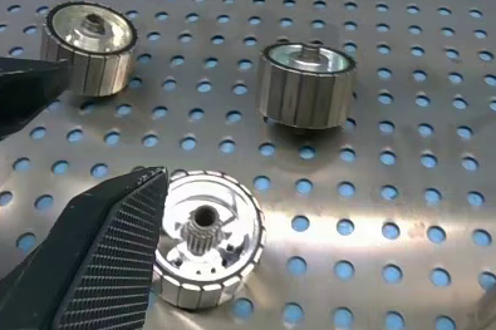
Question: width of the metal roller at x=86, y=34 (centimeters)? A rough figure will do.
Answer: 3 centimeters.

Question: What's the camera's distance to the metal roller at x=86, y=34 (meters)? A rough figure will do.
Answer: 0.20 meters.

